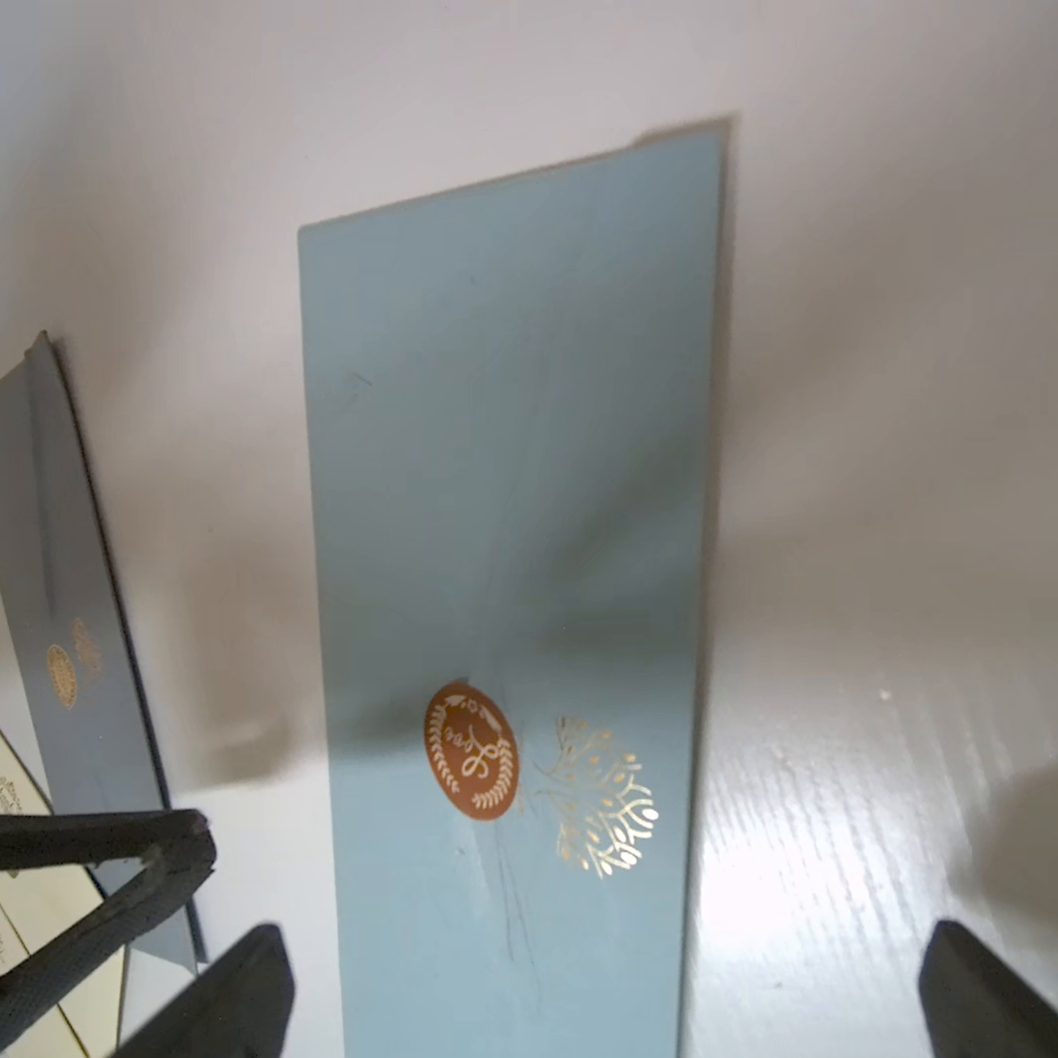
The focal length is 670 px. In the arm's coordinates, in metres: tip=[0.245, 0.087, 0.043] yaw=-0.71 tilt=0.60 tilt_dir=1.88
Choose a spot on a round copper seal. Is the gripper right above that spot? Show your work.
Round copper seal: pixel (465, 733)
Going straight down, the gripper lands at: (703, 841)
Gap right in the picture ≈ -0.060 m
Gap up in the picture ≈ 0.009 m
Picture right, in the arm's axes = (cos(yaw), sin(yaw)) = (cos(-0.71), sin(-0.71)) = (0.758, -0.652)
Picture up, in the arm's axes = (-sin(yaw), cos(yaw)) = (0.652, 0.758)
Move = gap right × picture right + gap up × picture up = -0.060 × (0.758, -0.652) + 0.009 × (0.652, 0.758) = (-0.040, 0.046) m
Goal = tip + move = (0.245, 0.087) + (-0.040, 0.046) = (0.205, 0.133) m
Distance to move = √((-0.040)² + 0.046²) = 0.061 m
Lined up (within 0.02 m)? 0.061 ≥ 0.02, so no
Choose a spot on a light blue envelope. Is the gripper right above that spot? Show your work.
Light blue envelope: pixel (505, 309)
Going straight down, the gripper lands at: (703, 841)
Gap right in the picture ≈ -0.043 m
Gap up in the picture ≈ 0.095 m
Picture right, in the arm's axes = (cos(yaw), sin(yaw)) = (cos(-0.71), sin(-0.71)) = (0.758, -0.652)
Picture up, in the arm's axes = (-sin(yaw), cos(yaw)) = (0.652, 0.758)
Move = gap right × picture right + gap up × picture up = -0.043 × (0.758, -0.652) + 0.095 × (0.652, 0.758) = (0.029, 0.100) m
Goal = tip + move = (0.245, 0.087) + (0.029, 0.100) = (0.274, 0.187) m
Distance to move = √(0.029² + 0.100²) = 0.104 m
Lined up (within 0.02 m)? 0.104 ≥ 0.02, so no
